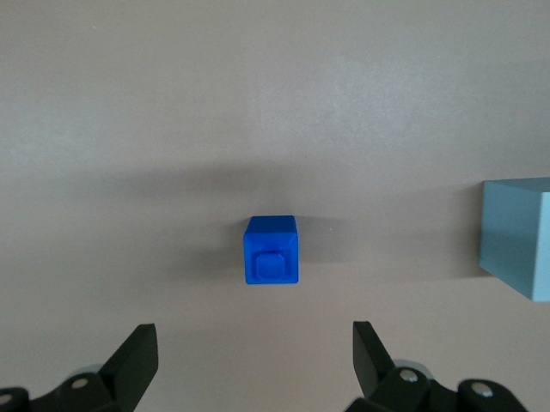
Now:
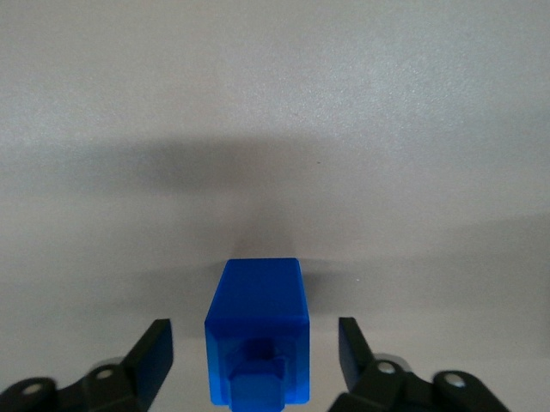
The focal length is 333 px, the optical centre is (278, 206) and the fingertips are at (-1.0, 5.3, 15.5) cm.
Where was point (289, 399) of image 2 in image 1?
[286, 278]
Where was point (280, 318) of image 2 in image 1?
[282, 234]
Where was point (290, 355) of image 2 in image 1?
[287, 255]
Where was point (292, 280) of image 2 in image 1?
[290, 222]
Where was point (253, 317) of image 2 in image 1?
[268, 233]
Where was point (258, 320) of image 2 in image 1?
[271, 234]
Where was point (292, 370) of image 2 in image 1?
[288, 263]
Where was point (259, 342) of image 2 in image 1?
[271, 245]
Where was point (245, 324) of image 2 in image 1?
[264, 236]
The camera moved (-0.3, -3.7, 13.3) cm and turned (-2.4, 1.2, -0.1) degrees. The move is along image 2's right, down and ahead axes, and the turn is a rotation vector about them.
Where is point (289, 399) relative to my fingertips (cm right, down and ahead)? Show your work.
In image 1: (286, 278)
Lens distortion: small
With the camera's turn undone = (286, 278) rotated by (2.4, -1.2, 0.1) degrees = (279, 264)
Shift in y = 264 - 399 = -135 px
Pixels from centre = 264 - 206 = 58 px
Depth = (focal length * move down - pixels from centre * move ahead) / shift = (333 * (-3.7) - 58 * 13.3) / (-135) = (-1232.1 - 771.4) / (-135) = -2003.5 / (-135) = 14.8 cm
Right of the camera = (x - centre x) * depth / focal length = (289 - 278) * 14.8 / 333 = 0.5 cm
Down from the camera = (y - centre y) * depth / focal length = (399 - 206) * 14.8 / 333 = 8.6 cm
Offset = (right, down, depth) - fingertips = (0.5, 8.6, 14.8) - (-1.0, 5.3, 15.5) = (1.5, 3.3, -0.7) cm
Between the fingers? no
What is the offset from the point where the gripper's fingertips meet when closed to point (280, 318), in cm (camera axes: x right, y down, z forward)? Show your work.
In image 1: (282, 234)
Lens distortion: small
With the camera's turn undone = (282, 234) rotated by (2.4, -1.2, 0.1) degrees = (275, 220)
Shift in y = 220 - 318 = -98 px
Pixels from centre = 220 - 206 = 14 px
Depth = (focal length * move down - pixels from centre * move ahead) / shift = (333 * (-3.7) - 14 * 13.3) / (-98) = (-1232.1 - 186.2) / (-98) = -1418.3 / (-98) = 14.5 cm
Right of the camera = (x - centre x) * depth / focal length = (280 - 278) * 14.5 / 333 = 0.1 cm
Down from the camera = (y - centre y) * depth / focal length = (318 - 206) * 14.5 / 333 = 4.9 cm
Offset = (right, down, depth) - fingertips = (0.1, 4.9, 14.5) - (-1.0, 5.3, 15.5) = (1.1, -0.4, -1.0) cm
Between the fingers? yes
